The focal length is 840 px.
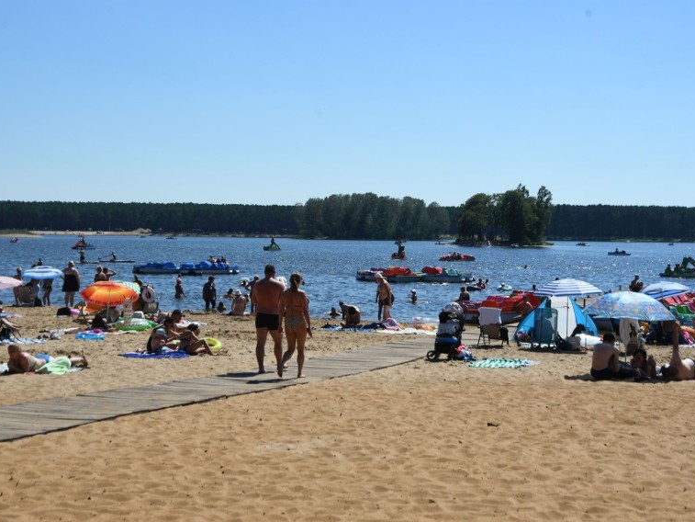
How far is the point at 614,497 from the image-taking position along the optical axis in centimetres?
672

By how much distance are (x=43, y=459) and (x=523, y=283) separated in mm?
52669

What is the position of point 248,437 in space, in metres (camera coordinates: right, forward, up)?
(-1.00, 8.42, -1.78)

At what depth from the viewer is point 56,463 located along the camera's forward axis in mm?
7281

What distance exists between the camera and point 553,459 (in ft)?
25.7

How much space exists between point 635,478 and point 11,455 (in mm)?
5523

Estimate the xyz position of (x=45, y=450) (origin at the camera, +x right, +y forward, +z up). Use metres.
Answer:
(-2.78, 7.69, -1.75)

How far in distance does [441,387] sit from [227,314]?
1595 centimetres

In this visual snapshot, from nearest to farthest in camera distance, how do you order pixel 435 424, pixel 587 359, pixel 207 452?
pixel 207 452 < pixel 435 424 < pixel 587 359

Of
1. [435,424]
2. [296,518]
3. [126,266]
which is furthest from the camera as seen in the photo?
[126,266]

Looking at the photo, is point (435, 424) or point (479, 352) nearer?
point (435, 424)

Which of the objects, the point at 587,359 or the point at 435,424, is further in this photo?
the point at 587,359

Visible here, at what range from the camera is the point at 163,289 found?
44.9 m

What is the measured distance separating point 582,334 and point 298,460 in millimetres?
11268

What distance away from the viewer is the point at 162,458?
757 centimetres

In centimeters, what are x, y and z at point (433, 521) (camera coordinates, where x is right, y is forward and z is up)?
(63, 606, -189)

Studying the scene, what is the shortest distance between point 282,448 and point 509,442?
2.30 m

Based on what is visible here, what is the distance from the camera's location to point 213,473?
23.5 feet

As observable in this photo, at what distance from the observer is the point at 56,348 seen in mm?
16040

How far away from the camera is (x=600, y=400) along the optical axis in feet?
35.9

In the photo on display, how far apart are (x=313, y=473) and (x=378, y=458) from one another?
82 centimetres

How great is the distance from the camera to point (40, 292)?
38.9 meters

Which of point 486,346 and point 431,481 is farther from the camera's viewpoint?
point 486,346
